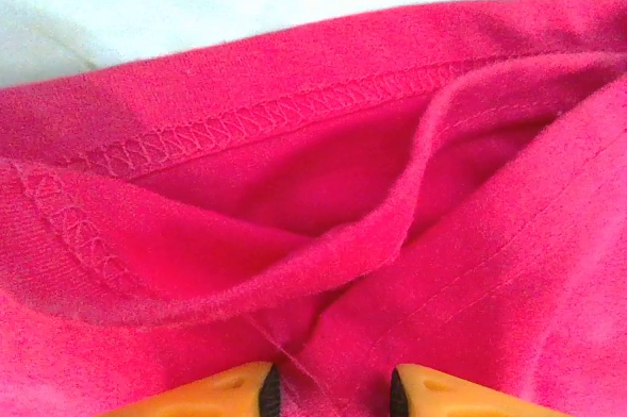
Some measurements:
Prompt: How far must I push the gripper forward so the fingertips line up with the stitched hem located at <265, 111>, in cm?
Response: 2.1 centimetres more.

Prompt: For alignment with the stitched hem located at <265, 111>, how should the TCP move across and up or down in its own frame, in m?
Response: You'd move 0.015 metres left and 0.056 metres up.

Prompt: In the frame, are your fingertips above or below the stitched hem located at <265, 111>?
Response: The fingertips appear below the stitched hem located at <265, 111> in the frame.

